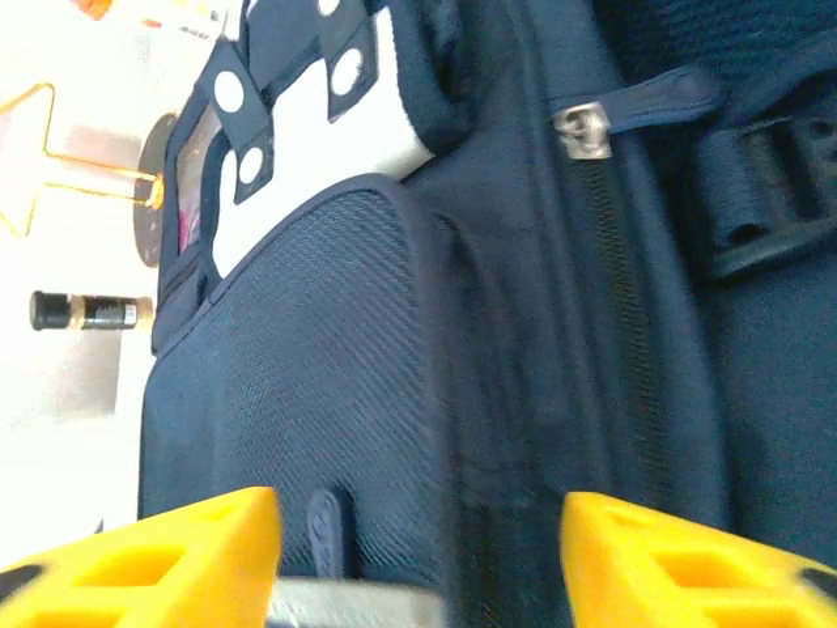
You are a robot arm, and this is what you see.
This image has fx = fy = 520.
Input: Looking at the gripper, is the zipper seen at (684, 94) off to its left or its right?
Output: right
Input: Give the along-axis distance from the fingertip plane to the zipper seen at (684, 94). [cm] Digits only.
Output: 6.2
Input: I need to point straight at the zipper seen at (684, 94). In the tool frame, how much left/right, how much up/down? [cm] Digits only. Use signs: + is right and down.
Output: 6.2, -6.9
